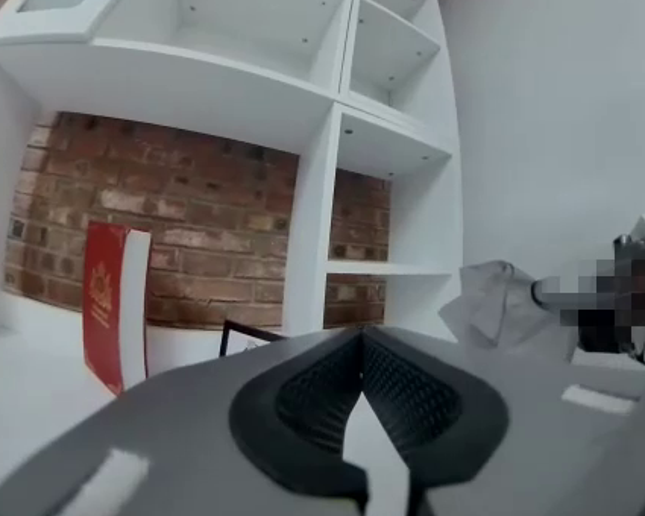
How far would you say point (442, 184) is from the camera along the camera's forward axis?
1.377ft

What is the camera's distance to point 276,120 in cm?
38.4

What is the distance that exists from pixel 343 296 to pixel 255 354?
585mm

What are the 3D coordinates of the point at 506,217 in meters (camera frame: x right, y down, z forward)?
(0.597, -0.114, 0.594)

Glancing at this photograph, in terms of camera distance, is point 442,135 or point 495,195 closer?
point 442,135

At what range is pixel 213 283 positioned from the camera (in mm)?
542

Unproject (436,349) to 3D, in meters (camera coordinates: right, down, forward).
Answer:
(0.043, 0.038, 0.082)

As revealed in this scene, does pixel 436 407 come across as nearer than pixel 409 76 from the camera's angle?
Yes

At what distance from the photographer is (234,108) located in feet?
1.16

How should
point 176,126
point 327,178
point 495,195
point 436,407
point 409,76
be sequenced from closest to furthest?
point 436,407
point 327,178
point 176,126
point 409,76
point 495,195

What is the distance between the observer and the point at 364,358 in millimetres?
109

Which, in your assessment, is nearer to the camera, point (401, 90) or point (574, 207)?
point (574, 207)

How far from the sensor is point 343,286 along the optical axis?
0.66m

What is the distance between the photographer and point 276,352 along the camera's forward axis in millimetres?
92

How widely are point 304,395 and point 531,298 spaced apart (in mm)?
227

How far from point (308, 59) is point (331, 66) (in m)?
0.31

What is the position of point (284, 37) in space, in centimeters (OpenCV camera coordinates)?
(-13.0, -57.8, 44.8)

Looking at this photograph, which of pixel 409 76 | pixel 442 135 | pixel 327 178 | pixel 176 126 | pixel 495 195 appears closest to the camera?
pixel 327 178

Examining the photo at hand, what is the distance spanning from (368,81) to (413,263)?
58.6 cm

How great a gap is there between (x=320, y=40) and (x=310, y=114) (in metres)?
0.30

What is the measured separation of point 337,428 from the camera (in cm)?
9.4

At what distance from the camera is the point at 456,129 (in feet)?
1.33

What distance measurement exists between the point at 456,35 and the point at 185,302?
153.9 centimetres
